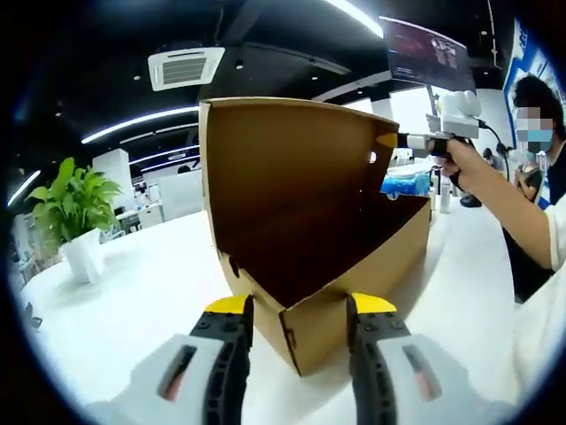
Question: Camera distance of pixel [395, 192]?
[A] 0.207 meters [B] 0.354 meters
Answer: [B]

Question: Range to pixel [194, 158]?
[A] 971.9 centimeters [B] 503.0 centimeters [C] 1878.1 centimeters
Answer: [B]

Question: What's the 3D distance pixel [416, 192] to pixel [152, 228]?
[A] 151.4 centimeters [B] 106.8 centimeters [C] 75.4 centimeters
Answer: [B]

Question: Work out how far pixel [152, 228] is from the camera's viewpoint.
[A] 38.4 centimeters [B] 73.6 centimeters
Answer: [B]

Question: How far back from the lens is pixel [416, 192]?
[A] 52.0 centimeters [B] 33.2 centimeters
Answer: [B]

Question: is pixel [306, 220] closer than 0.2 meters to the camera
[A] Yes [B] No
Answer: [B]

